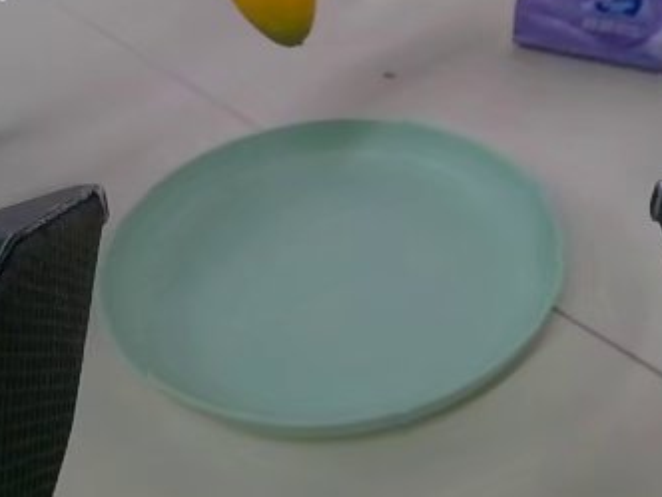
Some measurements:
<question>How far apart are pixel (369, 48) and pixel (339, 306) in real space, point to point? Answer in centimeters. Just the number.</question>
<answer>26.0</answer>
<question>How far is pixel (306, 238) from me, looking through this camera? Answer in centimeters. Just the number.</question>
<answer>37.3</answer>
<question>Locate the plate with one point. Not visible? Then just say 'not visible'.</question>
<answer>(331, 272)</answer>
